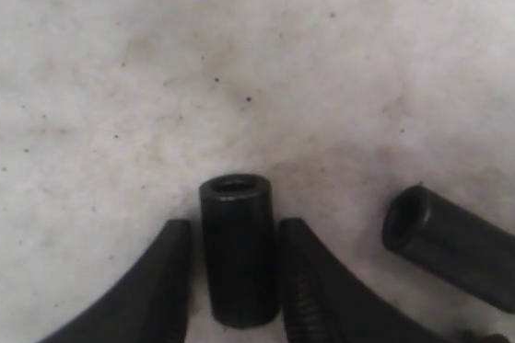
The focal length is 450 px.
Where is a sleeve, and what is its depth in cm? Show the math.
Position in the image: (237, 267)
Opposite edges: (232, 174), (248, 327)
Apparent size = √((248 - 232)² + (327 - 174)²) = 154 px
Physical size ≈ 3.7 cm
Depth = focal length × physical size / apparent size = 450 × 3.7 / 154 = 10.8 cm
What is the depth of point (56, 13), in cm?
11.0
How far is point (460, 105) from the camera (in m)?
0.112
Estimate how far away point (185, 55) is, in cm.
11.1
